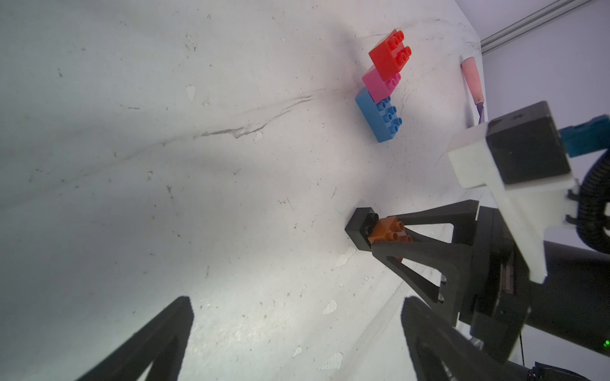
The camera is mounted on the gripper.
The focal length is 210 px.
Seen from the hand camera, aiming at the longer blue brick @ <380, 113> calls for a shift up.
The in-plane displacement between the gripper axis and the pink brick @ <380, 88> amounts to 3.4 inches to the right and 2.9 inches up.
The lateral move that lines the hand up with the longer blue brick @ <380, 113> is 3.7 inches to the right.
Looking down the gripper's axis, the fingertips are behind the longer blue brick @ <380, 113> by 7.9 inches.
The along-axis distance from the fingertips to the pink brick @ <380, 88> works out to 7.5 inches.
